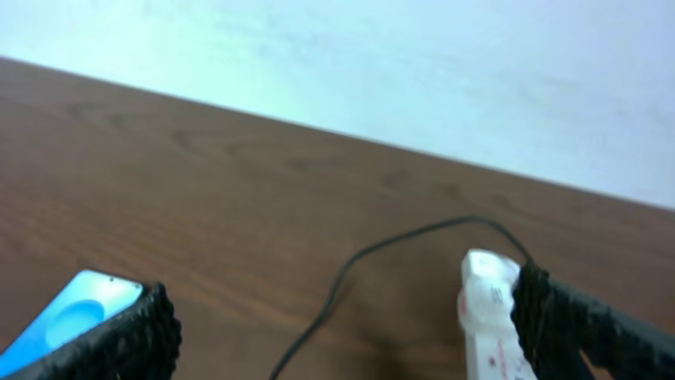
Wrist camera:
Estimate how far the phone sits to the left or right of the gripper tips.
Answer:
left 225 mm
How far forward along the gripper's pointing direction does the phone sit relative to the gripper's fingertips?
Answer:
around 176 mm
